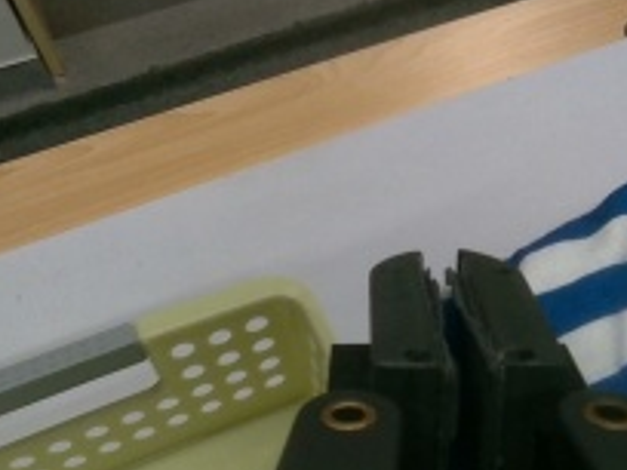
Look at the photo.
What distance is the point at (x=72, y=53) from the camera at?
A) 95.0 centimetres
B) 150.1 centimetres
Answer: B
Distance of the point at (x=441, y=59) from the lens?
A) 49.5 centimetres
B) 23.9 centimetres
Answer: A
What's the distance to the point at (x=228, y=4) from the camera position?
A) 84.2 centimetres
B) 45.1 centimetres
C) 293.4 centimetres
D) 157.1 centimetres
Answer: D
Distance, the point at (x=84, y=391) to the point at (x=388, y=16)?
A) 65.7 centimetres
B) 136.6 centimetres
Answer: B
